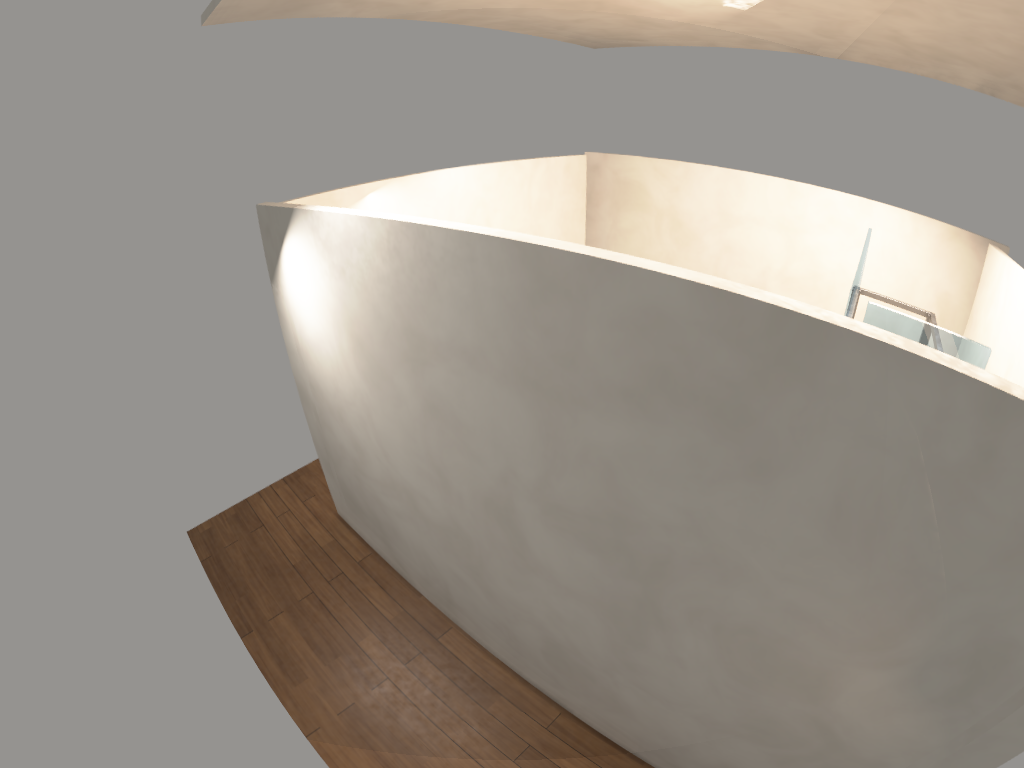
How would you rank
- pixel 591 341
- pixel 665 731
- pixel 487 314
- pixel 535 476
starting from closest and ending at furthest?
1. pixel 591 341
2. pixel 487 314
3. pixel 535 476
4. pixel 665 731

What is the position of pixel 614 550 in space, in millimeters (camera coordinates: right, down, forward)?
(285, 464, 1258)

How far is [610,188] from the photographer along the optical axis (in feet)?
12.981

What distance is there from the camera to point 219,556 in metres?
2.832

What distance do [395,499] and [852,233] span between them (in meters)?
3.446

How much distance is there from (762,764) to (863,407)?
145.7 cm

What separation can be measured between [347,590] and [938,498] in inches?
116.43

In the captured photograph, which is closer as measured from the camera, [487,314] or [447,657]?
[487,314]

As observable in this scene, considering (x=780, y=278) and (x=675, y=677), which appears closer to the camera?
(x=675, y=677)

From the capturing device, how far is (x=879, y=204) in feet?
8.081

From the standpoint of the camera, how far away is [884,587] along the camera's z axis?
70.9 cm

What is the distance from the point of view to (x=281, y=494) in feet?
11.209

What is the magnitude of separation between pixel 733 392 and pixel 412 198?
2.280m

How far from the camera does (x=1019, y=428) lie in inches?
17.57

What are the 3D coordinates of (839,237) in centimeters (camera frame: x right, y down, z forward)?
(236.1, -105.6, 277.9)

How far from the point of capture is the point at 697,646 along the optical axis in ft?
3.851

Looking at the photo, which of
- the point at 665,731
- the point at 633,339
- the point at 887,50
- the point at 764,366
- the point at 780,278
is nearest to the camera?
the point at 764,366

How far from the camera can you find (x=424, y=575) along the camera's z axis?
2.475 m

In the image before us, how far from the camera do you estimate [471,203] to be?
2918 millimetres

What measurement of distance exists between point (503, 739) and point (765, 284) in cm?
355.4

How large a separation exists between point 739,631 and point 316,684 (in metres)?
2.213

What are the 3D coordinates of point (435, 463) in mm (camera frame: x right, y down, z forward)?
(-289, 301, 1779)

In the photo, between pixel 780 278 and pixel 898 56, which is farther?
pixel 780 278
